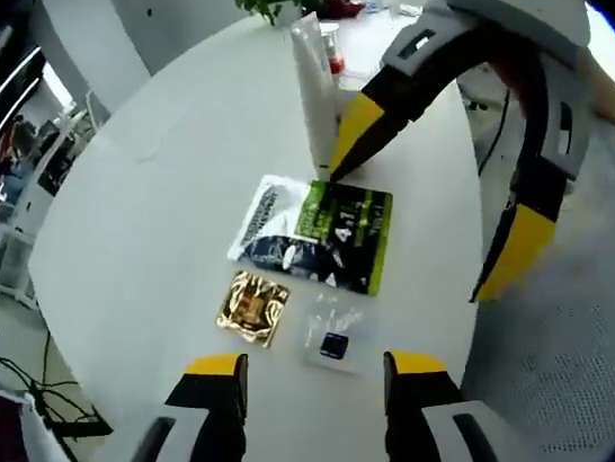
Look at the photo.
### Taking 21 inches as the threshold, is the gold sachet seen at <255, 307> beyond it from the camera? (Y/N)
N

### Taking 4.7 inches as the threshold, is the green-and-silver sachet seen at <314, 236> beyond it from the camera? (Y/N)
Y

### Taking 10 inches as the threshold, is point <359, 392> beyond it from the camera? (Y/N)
N

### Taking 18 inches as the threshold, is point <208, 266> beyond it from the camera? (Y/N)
N

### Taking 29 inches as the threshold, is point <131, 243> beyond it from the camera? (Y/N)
N

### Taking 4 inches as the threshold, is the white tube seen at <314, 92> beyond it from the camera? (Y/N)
Y

